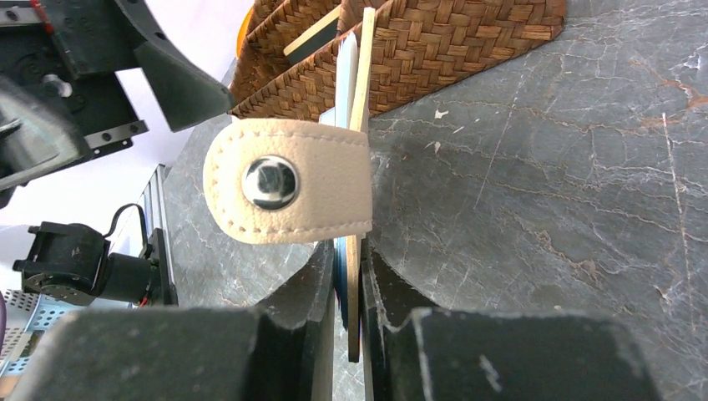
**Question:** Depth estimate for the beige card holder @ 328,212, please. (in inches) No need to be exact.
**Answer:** approx. 3 in

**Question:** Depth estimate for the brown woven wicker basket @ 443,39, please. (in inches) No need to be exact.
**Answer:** approx. 8 in

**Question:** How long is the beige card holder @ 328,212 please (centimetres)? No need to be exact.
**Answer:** approx. 4 cm

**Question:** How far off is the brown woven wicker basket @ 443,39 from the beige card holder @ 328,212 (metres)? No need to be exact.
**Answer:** approx. 0.18 m

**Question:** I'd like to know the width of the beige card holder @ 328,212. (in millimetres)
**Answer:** approx. 26 mm

